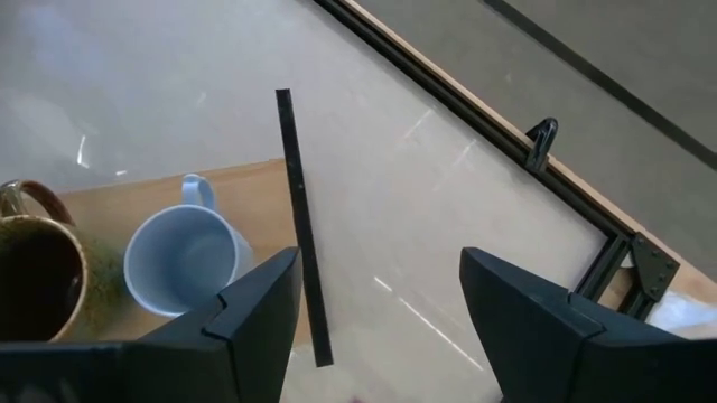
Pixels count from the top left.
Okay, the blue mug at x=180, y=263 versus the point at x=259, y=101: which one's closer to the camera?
The blue mug at x=180, y=263
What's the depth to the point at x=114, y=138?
18 inches
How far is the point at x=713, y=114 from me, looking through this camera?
66 inches
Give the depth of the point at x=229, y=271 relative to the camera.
15 inches
